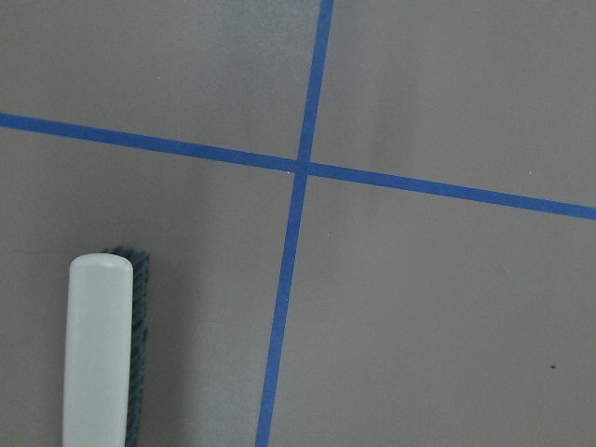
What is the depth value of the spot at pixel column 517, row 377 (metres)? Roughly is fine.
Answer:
roughly 0.35 metres
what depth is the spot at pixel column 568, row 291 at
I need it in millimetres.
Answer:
roughly 357 millimetres
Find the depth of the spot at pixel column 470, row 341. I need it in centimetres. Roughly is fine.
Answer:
roughly 35 centimetres
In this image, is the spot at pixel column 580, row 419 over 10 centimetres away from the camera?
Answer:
yep
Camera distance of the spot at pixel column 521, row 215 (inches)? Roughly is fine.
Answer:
roughly 14 inches
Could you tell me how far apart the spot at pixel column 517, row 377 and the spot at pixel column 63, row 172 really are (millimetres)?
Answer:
roughly 388 millimetres
